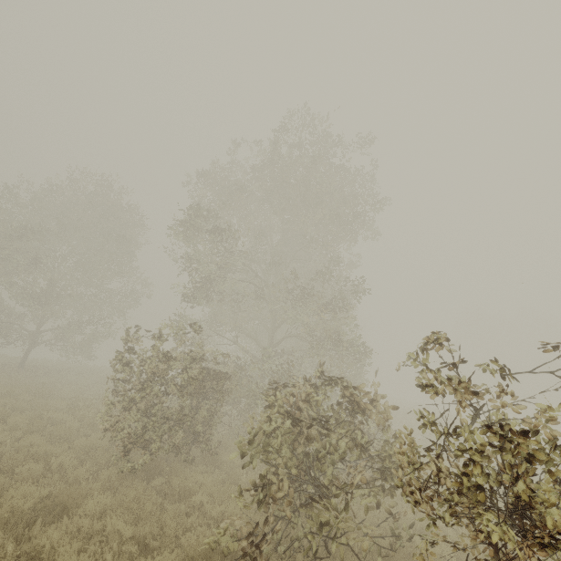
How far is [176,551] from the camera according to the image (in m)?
4.62

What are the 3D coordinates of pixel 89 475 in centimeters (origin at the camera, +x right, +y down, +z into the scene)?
(-493, 504, 763)

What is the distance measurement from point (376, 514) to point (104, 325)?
2152cm

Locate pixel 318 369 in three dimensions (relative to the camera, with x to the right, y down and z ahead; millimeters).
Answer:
(903, 2082, 6828)

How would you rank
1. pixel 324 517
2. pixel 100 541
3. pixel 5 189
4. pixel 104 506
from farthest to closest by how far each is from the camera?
1. pixel 5 189
2. pixel 104 506
3. pixel 100 541
4. pixel 324 517

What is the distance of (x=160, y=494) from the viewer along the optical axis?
7344mm

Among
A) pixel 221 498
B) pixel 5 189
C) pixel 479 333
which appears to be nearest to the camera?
pixel 221 498

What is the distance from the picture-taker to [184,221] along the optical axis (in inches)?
529

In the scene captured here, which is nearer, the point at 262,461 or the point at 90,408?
the point at 262,461

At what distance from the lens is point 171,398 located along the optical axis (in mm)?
13374

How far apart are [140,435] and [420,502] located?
7.37 meters

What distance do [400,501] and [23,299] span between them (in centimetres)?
2348

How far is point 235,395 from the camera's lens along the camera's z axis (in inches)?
523

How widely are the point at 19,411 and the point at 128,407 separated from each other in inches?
251

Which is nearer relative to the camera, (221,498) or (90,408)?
(221,498)

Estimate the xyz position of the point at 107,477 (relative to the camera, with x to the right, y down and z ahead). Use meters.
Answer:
(-4.17, 4.73, 7.10)

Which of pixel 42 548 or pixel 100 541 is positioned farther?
pixel 100 541

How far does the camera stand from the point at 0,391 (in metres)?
13.6

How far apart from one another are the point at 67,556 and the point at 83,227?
21914mm

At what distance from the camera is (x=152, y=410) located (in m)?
8.29

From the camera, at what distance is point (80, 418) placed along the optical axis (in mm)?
11517

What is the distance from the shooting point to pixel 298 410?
6.04m

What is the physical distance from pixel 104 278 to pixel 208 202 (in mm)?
9725
